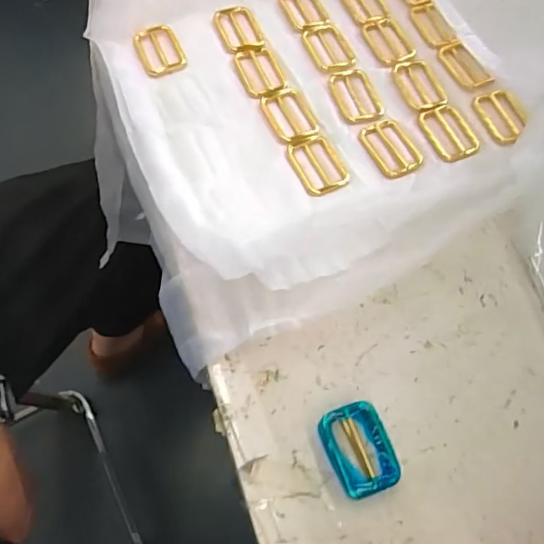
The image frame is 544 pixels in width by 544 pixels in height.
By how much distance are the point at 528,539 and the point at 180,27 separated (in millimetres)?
401

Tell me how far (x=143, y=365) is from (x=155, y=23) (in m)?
0.732

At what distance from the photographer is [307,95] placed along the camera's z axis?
364mm

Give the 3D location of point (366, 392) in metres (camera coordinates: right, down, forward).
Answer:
(0.053, 0.067, 0.281)

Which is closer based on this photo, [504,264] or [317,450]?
[317,450]

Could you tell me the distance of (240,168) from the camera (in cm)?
33.2

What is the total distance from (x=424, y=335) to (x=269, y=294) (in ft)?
0.311

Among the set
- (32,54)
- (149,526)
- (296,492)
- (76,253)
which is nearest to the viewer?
(296,492)

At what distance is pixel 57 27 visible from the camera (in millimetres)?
1789

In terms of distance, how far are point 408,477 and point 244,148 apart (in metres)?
0.226

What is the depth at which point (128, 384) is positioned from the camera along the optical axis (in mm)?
992

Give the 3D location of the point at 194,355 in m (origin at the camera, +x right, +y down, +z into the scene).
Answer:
(-0.044, 0.048, 0.288)

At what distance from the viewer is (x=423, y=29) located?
0.389 meters

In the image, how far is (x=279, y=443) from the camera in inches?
10.52

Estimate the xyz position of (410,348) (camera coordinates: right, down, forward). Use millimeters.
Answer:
(80, 44, 292)

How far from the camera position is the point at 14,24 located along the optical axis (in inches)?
71.20

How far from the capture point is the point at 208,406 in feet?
3.309

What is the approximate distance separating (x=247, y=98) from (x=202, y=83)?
0.036m

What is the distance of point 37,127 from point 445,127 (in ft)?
7.147

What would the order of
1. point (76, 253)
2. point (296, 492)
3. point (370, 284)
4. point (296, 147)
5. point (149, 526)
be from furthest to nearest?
point (149, 526) > point (76, 253) > point (296, 147) > point (370, 284) > point (296, 492)

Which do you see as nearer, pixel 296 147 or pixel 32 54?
pixel 296 147

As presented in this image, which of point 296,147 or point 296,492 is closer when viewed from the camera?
point 296,492

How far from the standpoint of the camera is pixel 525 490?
0.851ft
